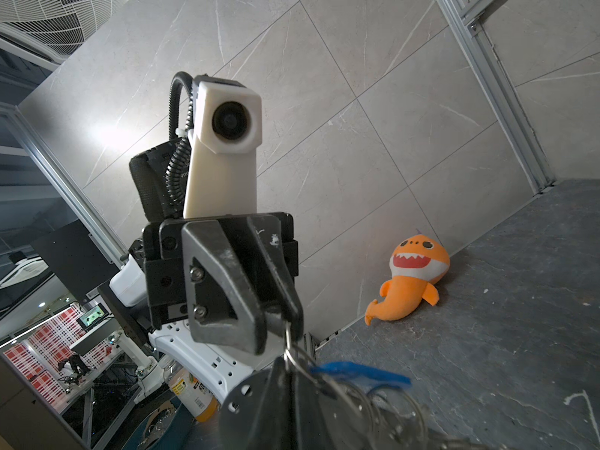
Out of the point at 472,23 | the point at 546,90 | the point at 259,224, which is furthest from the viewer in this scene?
the point at 472,23

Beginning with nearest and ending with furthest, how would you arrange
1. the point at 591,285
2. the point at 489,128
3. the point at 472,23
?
the point at 591,285, the point at 472,23, the point at 489,128

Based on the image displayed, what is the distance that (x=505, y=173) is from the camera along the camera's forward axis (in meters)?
0.688

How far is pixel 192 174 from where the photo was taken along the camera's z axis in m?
0.158

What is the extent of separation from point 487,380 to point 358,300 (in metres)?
0.388

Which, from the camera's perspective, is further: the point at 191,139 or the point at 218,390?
the point at 218,390

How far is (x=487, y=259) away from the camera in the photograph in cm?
54.4

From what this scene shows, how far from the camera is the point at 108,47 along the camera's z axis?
2.016 feet

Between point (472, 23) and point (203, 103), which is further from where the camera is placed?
point (472, 23)

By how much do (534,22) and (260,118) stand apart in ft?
2.230

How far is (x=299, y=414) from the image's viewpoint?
0.216 feet

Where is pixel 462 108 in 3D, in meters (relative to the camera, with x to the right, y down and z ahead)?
(0.414, -0.279, 0.663)

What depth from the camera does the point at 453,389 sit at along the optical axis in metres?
0.373

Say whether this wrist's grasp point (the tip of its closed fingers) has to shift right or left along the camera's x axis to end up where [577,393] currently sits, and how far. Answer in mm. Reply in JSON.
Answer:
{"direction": "right", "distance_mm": 313}

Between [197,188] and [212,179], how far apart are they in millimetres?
12

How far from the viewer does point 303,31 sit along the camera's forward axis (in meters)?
0.626

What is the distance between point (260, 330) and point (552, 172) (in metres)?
0.869

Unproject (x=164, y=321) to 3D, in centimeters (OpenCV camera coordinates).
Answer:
(-8.9, 5.9, 16.3)

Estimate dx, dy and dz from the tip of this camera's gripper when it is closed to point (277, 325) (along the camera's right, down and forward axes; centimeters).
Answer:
(-0.6, -0.7, 2.1)

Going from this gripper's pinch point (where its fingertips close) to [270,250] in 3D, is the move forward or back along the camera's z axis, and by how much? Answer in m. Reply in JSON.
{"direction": "forward", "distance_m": 0.046}

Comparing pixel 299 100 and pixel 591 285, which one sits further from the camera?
pixel 299 100

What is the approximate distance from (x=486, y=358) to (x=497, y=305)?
0.103m

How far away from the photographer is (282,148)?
2.185 ft

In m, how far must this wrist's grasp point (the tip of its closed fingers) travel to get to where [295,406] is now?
0.026

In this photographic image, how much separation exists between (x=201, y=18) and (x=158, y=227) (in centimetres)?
67.8

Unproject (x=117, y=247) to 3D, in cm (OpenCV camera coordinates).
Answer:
(-50.4, 5.8, 67.7)

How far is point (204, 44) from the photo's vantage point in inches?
24.48
